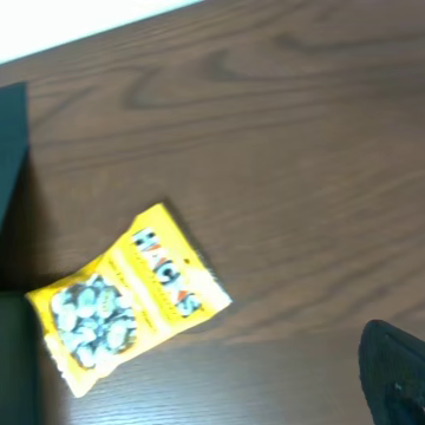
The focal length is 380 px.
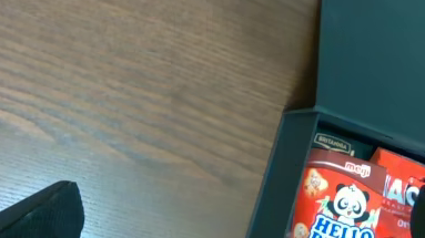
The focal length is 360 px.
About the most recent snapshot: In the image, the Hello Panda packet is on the right.
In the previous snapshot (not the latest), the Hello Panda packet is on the left.
